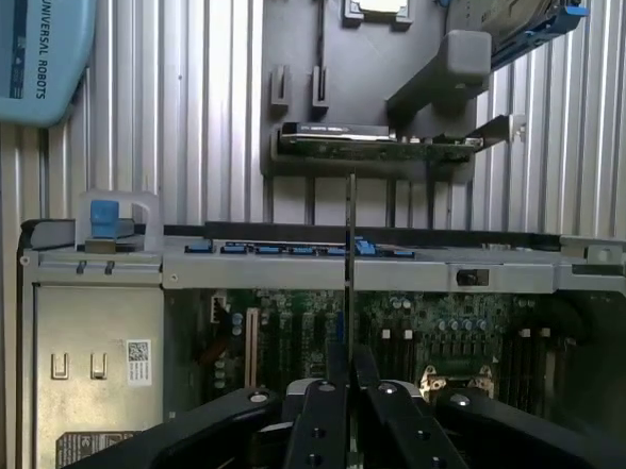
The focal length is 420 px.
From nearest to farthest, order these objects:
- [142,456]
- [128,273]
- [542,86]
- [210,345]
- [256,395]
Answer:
[142,456]
[256,395]
[128,273]
[210,345]
[542,86]

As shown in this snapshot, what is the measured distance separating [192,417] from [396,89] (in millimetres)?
369

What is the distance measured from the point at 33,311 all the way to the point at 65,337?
0.02 metres

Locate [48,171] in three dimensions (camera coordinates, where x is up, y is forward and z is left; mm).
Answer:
(56, 370, 236)

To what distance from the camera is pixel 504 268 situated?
0.796 feet

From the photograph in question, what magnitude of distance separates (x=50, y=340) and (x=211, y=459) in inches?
6.76

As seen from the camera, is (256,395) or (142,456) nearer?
(142,456)

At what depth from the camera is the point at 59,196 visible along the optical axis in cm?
37.1

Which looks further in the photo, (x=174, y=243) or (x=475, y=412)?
(x=174, y=243)

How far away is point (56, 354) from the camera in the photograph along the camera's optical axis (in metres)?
0.22

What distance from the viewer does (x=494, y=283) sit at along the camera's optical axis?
243 mm

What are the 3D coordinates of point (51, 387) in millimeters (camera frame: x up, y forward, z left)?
(-82, 219, 139)

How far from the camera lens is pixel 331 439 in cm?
8.4

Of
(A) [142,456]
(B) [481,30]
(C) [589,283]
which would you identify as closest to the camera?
(A) [142,456]

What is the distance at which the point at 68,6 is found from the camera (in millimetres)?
331

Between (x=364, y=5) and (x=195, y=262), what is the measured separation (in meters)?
0.29

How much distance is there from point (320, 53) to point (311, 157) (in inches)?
3.86

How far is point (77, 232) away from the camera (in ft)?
0.78

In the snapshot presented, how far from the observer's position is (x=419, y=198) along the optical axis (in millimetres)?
413

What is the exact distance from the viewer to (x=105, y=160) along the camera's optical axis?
0.38 meters

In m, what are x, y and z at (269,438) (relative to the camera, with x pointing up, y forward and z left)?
(-0.049, 0.099, 0.010)

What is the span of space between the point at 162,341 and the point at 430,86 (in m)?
0.24

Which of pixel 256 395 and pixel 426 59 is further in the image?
pixel 426 59
